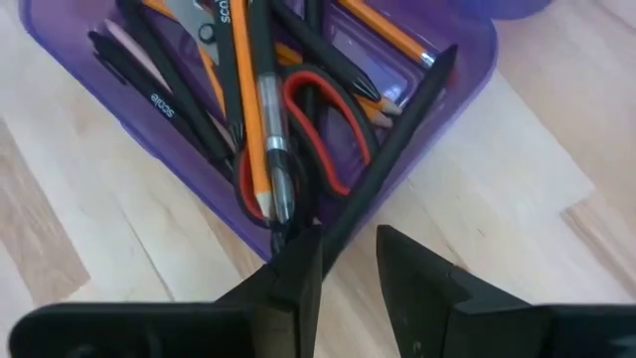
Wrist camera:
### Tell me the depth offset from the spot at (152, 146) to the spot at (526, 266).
About -2.9 cm

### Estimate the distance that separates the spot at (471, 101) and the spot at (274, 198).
About 11.1 cm

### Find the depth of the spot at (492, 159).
About 16.2 cm

